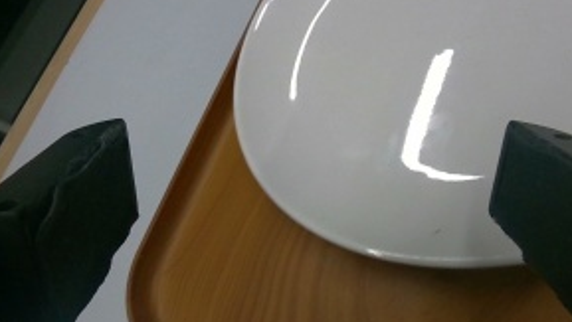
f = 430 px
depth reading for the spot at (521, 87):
15 centimetres.
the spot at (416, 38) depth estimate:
19 centimetres.
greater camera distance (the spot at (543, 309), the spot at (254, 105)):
The spot at (254, 105).
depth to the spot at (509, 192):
9 centimetres.
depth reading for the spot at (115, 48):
36 centimetres.
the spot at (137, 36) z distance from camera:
35 centimetres.
